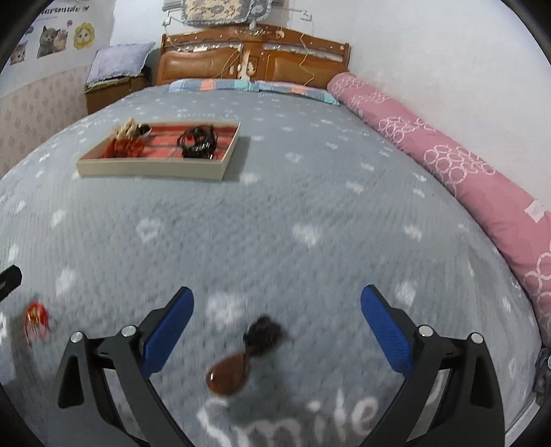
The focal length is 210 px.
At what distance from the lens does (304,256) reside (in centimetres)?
23.2

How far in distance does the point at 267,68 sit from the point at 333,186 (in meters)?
1.720

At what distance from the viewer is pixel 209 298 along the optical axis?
17.7cm

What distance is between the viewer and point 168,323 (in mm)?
76

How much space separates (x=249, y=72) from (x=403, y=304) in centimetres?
194.7

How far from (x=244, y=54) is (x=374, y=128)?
4.494ft

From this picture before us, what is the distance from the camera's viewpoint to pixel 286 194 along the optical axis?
319 millimetres

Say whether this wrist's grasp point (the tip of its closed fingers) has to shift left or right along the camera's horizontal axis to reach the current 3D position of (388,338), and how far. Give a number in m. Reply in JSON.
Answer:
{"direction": "right", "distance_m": 0.047}

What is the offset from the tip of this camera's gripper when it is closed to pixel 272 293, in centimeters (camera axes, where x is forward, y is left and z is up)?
(6.1, 0.5, -2.6)

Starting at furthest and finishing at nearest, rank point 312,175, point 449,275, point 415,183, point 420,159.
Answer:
point 420,159, point 415,183, point 312,175, point 449,275

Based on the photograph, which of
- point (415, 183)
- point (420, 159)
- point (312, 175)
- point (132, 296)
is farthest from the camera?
point (420, 159)

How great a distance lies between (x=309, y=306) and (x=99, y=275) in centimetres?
22.2

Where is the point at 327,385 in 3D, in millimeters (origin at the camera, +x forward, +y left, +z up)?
(126, -40, -124)

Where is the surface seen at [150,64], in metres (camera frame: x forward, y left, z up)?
(1.304, 1.201, 1.541)

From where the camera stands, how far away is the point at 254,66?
57.23 inches

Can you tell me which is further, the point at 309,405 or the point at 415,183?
the point at 415,183

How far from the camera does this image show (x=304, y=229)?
265mm

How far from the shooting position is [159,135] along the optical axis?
1.484ft

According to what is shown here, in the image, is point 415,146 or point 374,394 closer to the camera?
point 374,394

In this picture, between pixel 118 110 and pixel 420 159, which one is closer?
pixel 420 159

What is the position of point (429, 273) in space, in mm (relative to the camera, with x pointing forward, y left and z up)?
(227, -207, -65)

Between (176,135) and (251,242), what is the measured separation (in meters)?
0.400

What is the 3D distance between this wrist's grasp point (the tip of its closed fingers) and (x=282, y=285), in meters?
0.073

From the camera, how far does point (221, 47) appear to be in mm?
1342

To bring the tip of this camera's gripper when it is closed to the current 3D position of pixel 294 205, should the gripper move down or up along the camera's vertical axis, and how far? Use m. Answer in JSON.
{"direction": "up", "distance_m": 0.066}

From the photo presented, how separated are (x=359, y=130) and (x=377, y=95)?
597 mm

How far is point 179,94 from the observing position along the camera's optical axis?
41.10 inches
